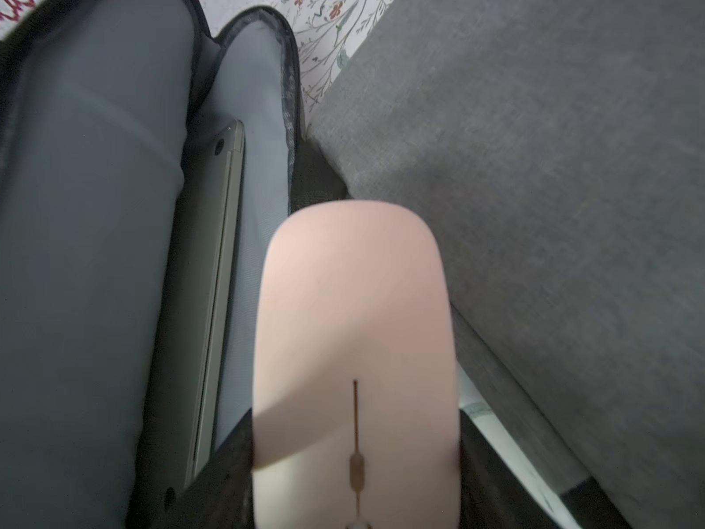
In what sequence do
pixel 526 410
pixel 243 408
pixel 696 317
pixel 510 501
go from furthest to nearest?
pixel 243 408
pixel 526 410
pixel 696 317
pixel 510 501

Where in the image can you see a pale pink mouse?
(354, 321)

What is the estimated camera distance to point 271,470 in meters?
0.07

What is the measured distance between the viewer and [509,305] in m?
0.11

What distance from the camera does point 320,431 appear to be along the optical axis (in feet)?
0.25

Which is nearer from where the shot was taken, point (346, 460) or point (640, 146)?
point (346, 460)

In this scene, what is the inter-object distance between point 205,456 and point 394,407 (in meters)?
0.13

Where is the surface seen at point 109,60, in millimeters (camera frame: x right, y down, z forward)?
(-113, -89, 138)

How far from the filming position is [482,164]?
12.6 centimetres

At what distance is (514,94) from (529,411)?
0.12m

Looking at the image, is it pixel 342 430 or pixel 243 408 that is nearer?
pixel 342 430

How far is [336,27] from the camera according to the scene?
272 millimetres

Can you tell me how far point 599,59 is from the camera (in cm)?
10.6

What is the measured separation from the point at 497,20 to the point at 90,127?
0.19 m

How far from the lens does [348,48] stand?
25.4cm

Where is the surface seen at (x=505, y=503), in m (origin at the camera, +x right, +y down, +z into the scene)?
(0.032, 0.047, 0.062)

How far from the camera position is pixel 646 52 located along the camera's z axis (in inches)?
3.88

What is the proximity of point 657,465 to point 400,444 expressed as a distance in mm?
74
